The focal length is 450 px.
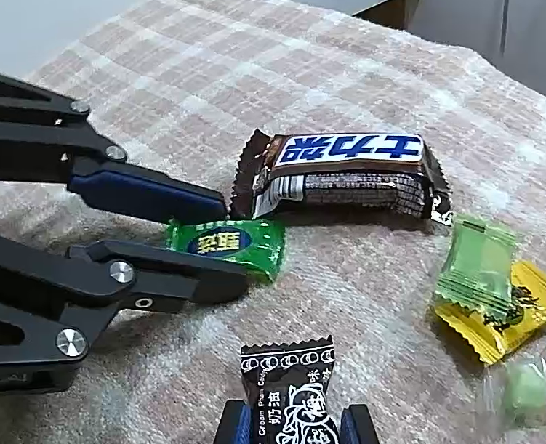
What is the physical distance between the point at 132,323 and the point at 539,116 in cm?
20.7

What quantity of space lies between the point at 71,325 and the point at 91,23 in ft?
0.99

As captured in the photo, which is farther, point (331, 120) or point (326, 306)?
point (331, 120)

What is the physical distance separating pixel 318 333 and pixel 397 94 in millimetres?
129

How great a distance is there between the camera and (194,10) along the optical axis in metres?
0.30

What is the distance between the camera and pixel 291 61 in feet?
0.77

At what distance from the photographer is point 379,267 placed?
0.15 m

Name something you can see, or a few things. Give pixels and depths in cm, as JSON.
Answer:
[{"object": "black candy packet", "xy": [297, 437], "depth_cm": 10.8}, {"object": "loose green sweet", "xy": [525, 397], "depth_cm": 10.3}]

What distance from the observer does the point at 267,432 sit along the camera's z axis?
0.11 m

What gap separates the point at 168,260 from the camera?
129 mm

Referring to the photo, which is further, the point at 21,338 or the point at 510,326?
the point at 510,326

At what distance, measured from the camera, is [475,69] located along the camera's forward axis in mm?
219

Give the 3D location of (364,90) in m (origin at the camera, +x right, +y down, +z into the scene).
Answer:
(0.044, -0.066, 0.211)

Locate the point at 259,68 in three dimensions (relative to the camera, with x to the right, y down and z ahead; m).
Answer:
(-0.008, -0.084, 0.234)

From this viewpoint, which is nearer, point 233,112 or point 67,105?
point 67,105

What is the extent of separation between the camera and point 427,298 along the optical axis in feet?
0.46

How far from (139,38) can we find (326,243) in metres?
0.21

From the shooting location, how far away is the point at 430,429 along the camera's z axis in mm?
113
